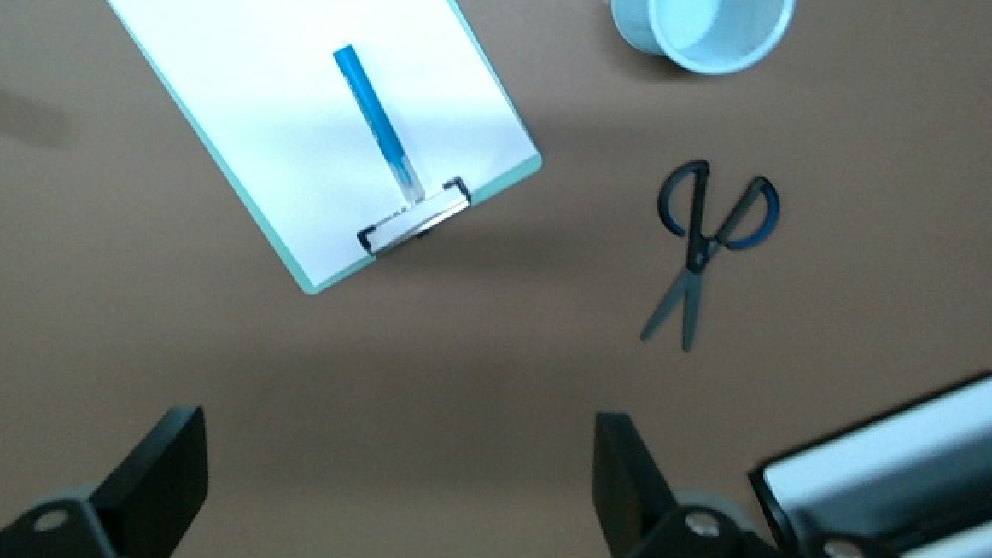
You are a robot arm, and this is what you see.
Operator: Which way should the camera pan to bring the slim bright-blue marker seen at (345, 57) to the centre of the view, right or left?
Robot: Left
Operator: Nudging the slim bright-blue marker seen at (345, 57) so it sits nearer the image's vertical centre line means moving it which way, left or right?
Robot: Right
